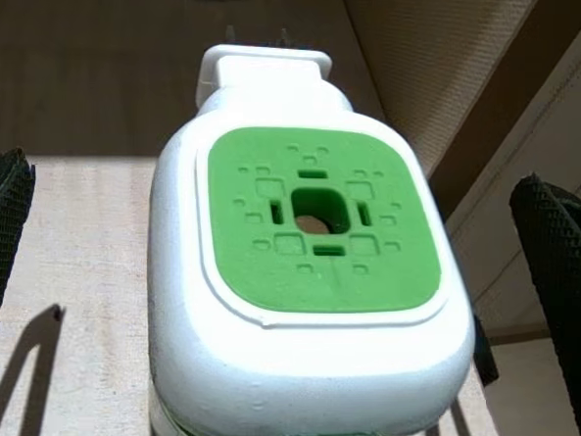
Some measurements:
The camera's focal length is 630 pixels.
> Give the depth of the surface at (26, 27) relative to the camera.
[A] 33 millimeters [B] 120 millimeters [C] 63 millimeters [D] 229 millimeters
[D]
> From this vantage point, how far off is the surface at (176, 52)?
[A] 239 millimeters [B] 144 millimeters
[A]
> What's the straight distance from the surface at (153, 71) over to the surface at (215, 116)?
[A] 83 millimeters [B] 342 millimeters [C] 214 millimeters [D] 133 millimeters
[D]
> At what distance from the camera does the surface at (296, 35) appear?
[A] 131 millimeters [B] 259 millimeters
[B]
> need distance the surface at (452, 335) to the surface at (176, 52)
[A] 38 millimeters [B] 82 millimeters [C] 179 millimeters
[C]
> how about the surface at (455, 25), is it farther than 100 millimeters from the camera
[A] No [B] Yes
[B]
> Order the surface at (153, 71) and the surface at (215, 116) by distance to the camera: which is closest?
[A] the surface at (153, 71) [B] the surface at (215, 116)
[B]
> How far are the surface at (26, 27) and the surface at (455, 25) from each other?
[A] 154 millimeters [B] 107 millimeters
[A]
